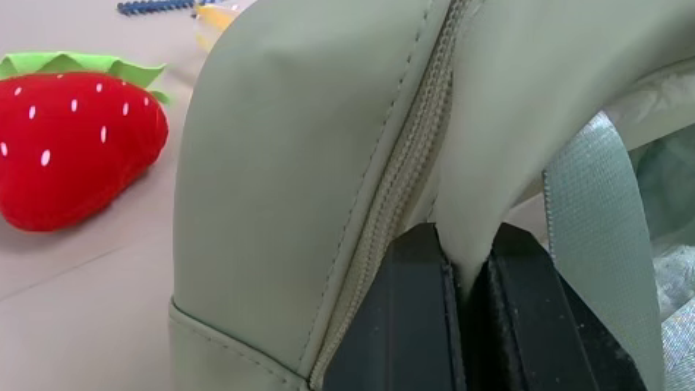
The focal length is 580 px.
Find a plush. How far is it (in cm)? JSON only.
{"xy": [50, 145], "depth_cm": 25.2}
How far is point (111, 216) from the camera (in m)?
0.283
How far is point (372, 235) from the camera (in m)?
0.111
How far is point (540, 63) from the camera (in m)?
0.092
